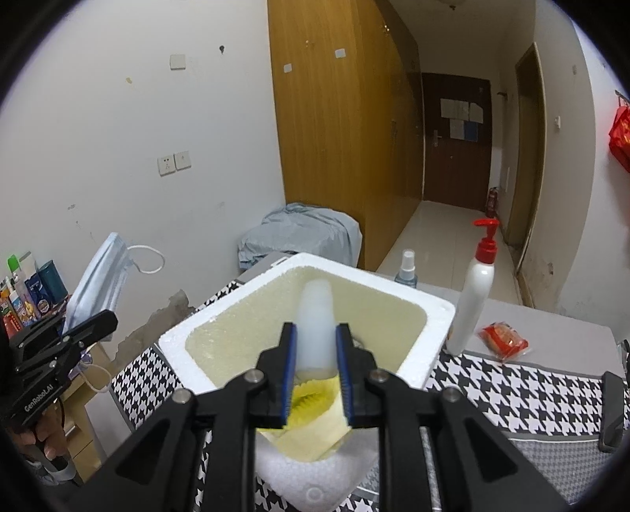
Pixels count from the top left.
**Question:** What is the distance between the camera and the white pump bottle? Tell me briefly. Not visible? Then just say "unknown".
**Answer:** Looks like 25 cm.

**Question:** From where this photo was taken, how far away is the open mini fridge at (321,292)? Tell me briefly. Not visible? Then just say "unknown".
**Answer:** unknown

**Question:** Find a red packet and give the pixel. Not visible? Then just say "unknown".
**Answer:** (504,341)

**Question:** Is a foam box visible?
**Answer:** Yes

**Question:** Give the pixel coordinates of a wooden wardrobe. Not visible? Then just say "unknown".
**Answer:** (339,158)

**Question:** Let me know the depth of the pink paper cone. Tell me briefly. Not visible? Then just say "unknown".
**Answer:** unknown

